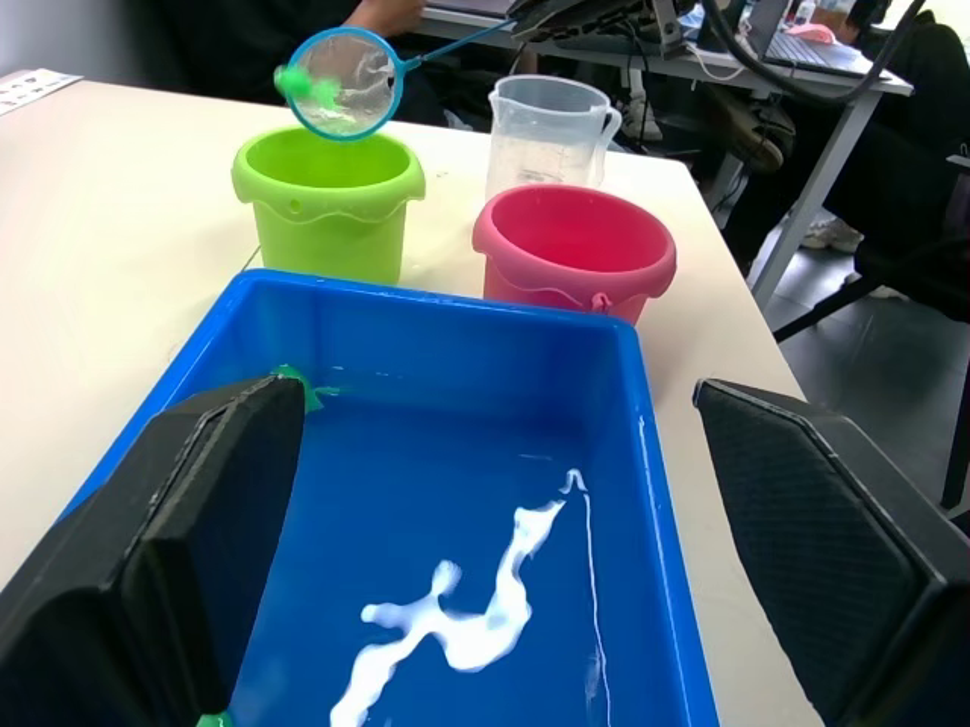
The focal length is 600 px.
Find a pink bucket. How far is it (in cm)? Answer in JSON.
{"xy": [573, 249], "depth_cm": 39.1}
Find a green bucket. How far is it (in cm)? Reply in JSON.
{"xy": [328, 200], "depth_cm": 31.0}
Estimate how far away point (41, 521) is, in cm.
24.7
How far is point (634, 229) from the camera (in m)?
0.359
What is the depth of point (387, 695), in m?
0.203
